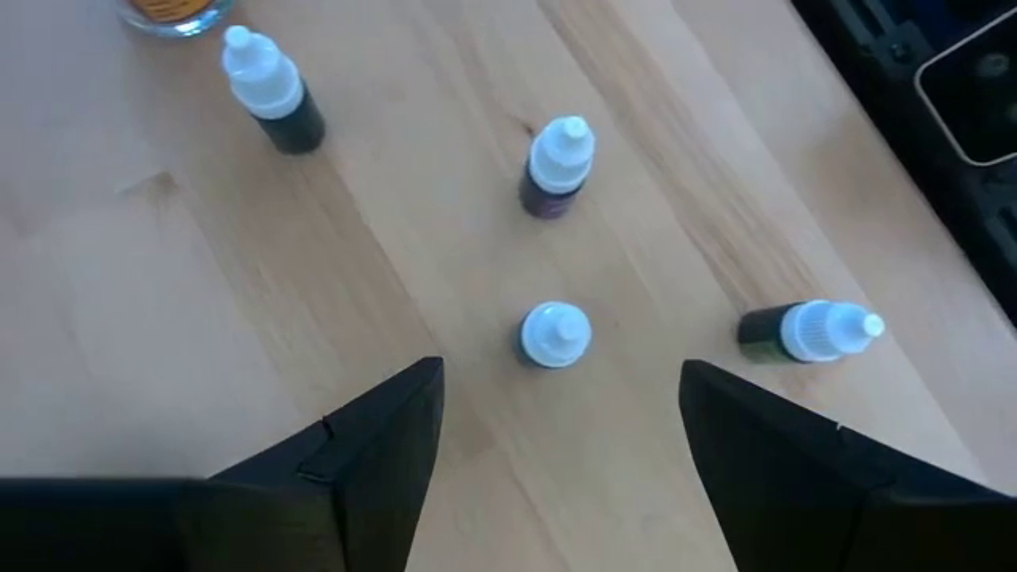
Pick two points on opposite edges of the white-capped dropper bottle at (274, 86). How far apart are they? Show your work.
Actual size ≈ 1.8 cm
Endpoints: (247, 109), (296, 68)
Apparent size = √((296 − 247)² + (109 − 68)²) = 64 px
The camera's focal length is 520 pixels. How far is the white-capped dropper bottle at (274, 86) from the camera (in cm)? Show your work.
Distance from the camera = focal length × actual size / apparent size = 520 × 1.8 / 64 = 14.6 cm
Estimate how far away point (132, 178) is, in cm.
16.4
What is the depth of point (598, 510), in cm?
16.4
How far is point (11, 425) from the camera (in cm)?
14.9
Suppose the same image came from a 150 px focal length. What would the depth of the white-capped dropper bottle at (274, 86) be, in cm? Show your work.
Distance from the camera = focal length × actual size / apparent size = 150 × 1.8 / 64 = 4.2 cm
